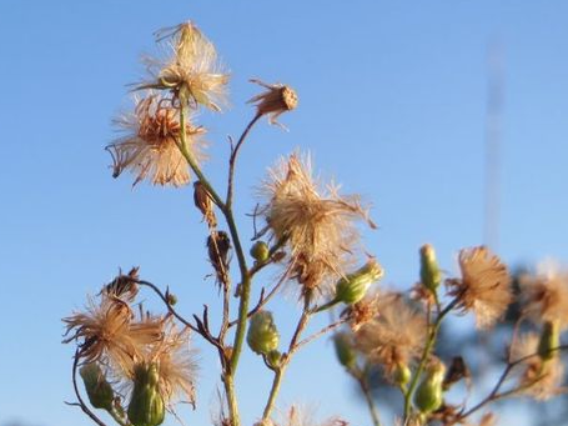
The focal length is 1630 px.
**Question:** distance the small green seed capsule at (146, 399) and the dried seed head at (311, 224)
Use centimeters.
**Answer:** 2.0 centimeters

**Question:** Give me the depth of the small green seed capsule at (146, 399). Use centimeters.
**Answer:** 13.6 centimeters

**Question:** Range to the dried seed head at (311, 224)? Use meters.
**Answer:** 0.138 meters

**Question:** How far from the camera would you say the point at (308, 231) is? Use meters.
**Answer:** 0.138 meters

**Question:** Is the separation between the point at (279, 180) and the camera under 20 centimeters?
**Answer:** Yes

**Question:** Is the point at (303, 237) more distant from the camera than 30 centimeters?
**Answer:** No

